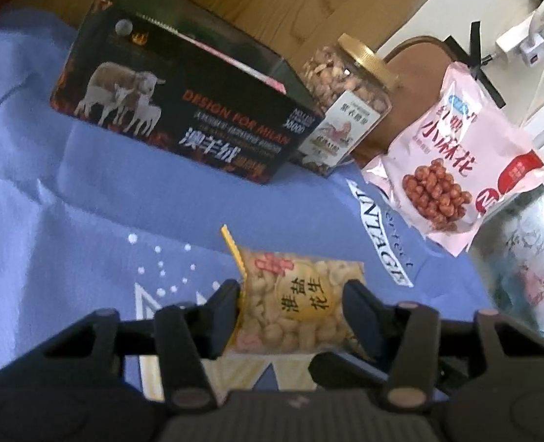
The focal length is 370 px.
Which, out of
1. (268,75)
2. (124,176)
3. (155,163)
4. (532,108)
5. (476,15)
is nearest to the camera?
(124,176)

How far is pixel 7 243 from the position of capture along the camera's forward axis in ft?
0.435

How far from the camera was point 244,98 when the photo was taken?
0.248 metres

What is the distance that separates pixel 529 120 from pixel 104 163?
0.768 meters

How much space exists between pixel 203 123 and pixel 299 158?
0.568ft

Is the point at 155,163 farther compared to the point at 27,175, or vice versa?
the point at 155,163

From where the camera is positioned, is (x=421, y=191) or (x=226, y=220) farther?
(x=421, y=191)

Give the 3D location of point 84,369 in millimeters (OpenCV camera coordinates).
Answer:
(-40, 32, 66)

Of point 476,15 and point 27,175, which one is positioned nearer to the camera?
point 27,175

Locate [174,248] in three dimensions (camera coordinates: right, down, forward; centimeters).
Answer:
(-5.6, 1.6, 20.3)

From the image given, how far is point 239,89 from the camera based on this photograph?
241mm

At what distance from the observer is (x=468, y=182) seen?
46.7cm

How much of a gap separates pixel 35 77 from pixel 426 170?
1.585ft

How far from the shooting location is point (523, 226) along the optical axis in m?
0.630

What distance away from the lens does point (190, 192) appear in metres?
0.250

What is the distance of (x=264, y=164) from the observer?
30.5cm

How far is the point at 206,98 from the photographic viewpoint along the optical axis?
0.239 meters

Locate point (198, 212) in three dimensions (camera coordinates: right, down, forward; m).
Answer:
(-0.050, -0.006, 0.241)

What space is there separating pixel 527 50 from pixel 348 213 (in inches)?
14.39

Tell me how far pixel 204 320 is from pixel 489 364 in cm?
7.7

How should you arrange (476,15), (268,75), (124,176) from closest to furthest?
(124,176) < (268,75) < (476,15)

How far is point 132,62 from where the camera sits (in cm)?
20.0

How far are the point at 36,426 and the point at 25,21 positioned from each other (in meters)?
0.322
